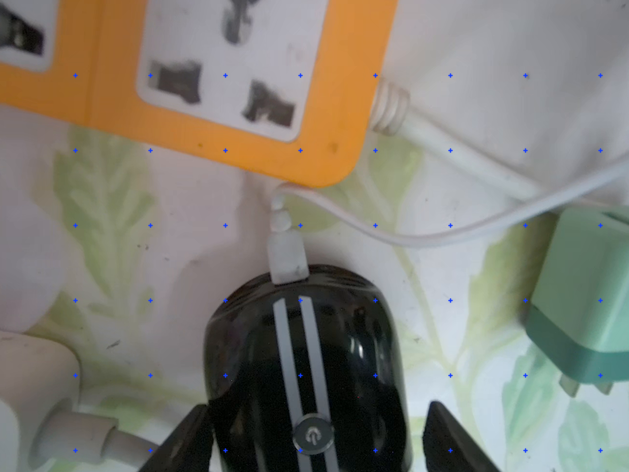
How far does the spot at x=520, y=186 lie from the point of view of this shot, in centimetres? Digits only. 11
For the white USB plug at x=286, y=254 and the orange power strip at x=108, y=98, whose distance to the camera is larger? white USB plug
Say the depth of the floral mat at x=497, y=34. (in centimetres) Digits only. 10
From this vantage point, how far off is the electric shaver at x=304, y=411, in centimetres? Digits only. 8
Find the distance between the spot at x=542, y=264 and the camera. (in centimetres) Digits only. 11
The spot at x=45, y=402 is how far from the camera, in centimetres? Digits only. 9
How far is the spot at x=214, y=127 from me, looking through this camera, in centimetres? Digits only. 7
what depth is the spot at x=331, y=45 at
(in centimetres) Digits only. 7
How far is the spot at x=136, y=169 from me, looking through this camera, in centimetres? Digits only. 10
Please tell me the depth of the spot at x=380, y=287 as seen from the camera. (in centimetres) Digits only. 11
